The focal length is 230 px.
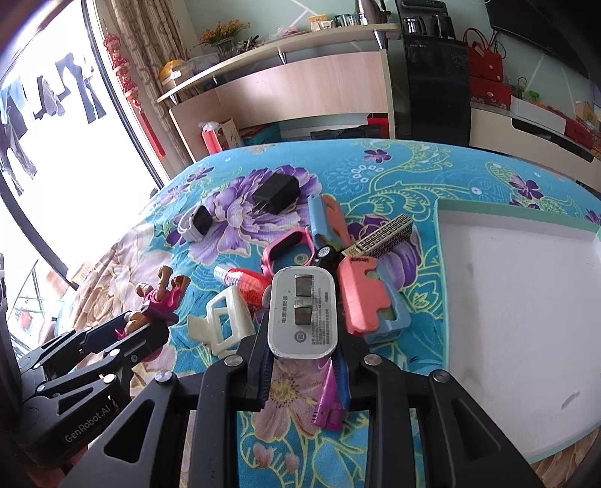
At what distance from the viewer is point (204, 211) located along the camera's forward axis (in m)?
0.295

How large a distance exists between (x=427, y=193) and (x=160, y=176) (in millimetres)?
1667

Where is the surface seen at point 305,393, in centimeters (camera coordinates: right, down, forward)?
(0.4, 9.3, 13.9)

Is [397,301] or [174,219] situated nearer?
[397,301]

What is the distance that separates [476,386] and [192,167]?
0.640 metres

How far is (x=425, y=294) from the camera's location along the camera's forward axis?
16.6cm

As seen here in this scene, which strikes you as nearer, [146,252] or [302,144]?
[146,252]

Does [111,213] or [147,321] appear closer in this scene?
[147,321]

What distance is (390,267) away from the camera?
0.638ft

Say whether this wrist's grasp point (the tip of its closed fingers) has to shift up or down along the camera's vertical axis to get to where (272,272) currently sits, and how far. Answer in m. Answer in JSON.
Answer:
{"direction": "up", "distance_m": 0.024}

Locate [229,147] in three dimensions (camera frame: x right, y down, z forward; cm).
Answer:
(-43.5, -69.0, 127.4)

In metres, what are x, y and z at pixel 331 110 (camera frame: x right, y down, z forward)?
(0.196, -0.916, 1.208)

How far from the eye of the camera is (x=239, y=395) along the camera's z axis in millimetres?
65

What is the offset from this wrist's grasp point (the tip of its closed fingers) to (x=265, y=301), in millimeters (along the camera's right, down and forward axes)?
(-28, -2, 49)

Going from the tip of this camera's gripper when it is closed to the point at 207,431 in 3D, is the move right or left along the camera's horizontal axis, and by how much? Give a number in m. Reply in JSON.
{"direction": "left", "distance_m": 0.025}

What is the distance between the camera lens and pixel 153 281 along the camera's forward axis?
0.828 feet

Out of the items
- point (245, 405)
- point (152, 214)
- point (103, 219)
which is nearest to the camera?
point (245, 405)

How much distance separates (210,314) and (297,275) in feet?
0.344

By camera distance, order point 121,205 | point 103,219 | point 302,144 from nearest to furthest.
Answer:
1. point 302,144
2. point 103,219
3. point 121,205

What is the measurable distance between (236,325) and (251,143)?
5.010 ft

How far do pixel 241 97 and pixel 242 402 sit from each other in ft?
5.712

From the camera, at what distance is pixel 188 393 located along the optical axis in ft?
0.207

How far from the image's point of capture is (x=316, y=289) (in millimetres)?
102

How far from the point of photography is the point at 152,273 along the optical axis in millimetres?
265

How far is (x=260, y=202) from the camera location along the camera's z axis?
0.929 ft

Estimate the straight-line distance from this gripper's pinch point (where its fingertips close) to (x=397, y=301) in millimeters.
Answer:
73

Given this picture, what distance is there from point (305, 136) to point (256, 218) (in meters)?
1.559
